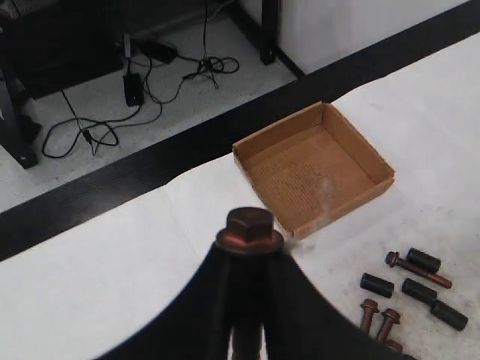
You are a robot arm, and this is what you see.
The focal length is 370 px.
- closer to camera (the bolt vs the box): bolt
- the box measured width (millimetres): 162
